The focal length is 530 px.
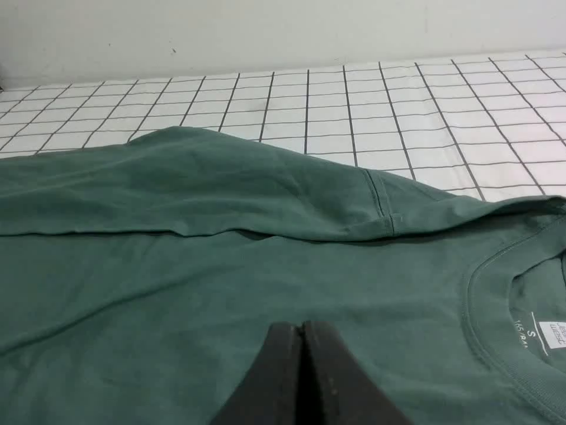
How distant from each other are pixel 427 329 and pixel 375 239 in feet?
0.294

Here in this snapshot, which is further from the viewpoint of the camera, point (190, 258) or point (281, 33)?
point (281, 33)

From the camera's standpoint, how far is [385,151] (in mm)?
517

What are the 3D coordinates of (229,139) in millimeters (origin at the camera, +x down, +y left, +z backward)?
(-67, 50, -494)

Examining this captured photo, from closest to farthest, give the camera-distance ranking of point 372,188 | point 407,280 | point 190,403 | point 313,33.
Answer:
point 190,403 < point 407,280 < point 372,188 < point 313,33

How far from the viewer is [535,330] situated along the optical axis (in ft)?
1.007

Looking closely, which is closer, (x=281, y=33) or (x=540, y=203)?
(x=540, y=203)

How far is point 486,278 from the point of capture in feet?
1.124

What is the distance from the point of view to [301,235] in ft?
1.305

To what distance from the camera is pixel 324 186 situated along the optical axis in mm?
432

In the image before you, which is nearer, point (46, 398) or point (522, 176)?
point (46, 398)

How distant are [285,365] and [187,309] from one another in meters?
0.265

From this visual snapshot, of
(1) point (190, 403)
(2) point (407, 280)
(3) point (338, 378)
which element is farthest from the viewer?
(2) point (407, 280)

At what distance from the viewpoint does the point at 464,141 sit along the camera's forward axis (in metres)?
0.520

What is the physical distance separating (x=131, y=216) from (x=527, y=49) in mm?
591

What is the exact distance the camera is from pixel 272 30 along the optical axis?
73.2 cm

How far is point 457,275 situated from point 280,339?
0.269 meters

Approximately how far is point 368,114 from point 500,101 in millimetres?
147

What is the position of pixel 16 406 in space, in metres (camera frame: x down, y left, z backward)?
(0.106, 0.146, -0.292)

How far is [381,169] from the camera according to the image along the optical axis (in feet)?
1.599

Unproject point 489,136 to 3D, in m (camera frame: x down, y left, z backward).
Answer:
(-0.074, -0.202, -0.526)

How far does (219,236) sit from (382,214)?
0.410ft

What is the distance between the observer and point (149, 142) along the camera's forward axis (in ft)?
1.736
